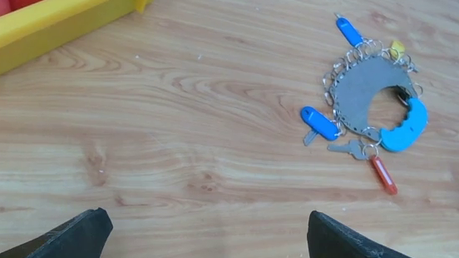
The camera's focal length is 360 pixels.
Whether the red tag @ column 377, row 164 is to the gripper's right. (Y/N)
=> Y
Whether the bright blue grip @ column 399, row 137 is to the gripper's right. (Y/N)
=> Y
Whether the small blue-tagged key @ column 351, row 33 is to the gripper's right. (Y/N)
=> Y
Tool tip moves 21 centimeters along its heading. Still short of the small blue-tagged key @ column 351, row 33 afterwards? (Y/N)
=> Y
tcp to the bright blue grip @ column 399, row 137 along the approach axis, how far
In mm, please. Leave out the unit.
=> 221
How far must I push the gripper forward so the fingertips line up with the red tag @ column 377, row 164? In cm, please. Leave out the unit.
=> 17.6
